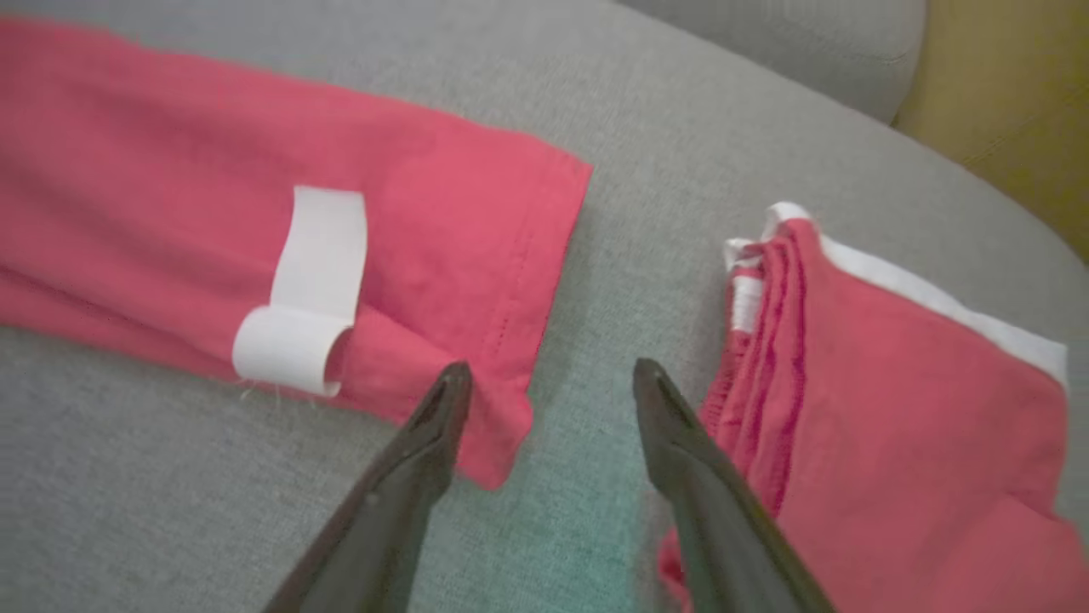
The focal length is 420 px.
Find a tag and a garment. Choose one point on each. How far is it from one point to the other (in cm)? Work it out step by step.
Tag: at (311, 280), depth ≈ 11.3 cm
Garment: at (170, 171), depth ≈ 12.5 cm
Offset across the image ≈ 6.4 cm
Depth offset = 12.5 - 11.3 = 1.2 cm
Straight-line distance = √(offset across the image² + depth offset²) = √(6.4² + 1.2²) = 6.5 cm
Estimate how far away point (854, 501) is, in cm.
11.5
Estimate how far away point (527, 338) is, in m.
0.12
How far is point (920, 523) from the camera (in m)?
0.12
